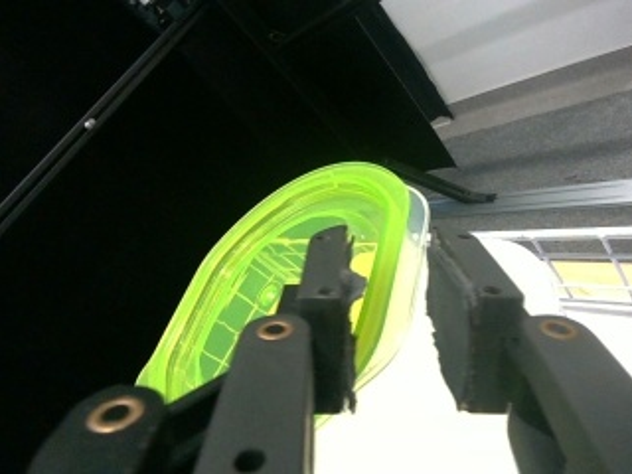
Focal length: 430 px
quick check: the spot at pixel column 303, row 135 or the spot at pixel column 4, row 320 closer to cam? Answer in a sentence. The nearer to the camera, of the spot at pixel column 303, row 135 and the spot at pixel column 4, row 320, is the spot at pixel column 4, row 320.
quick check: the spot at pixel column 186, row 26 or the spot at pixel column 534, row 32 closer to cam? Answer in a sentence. The nearer to the camera, of the spot at pixel column 186, row 26 and the spot at pixel column 534, row 32, is the spot at pixel column 186, row 26.
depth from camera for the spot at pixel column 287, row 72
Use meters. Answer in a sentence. Seen from the camera, the spot at pixel column 287, row 72 lies at a depth of 1.31 metres.
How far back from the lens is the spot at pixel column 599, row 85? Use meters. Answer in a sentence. The depth of the spot at pixel column 599, row 85 is 1.41 metres.
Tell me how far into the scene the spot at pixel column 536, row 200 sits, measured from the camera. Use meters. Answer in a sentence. The range from the camera to the spot at pixel column 536, row 200 is 1.30 metres.
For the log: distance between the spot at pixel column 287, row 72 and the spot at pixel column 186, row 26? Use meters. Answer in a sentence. The distance from the spot at pixel column 287, row 72 to the spot at pixel column 186, row 26 is 0.31 metres.
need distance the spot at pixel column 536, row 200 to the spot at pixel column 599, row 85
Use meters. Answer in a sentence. Measured point to point, the spot at pixel column 536, row 200 and the spot at pixel column 599, row 85 are 0.52 metres apart.
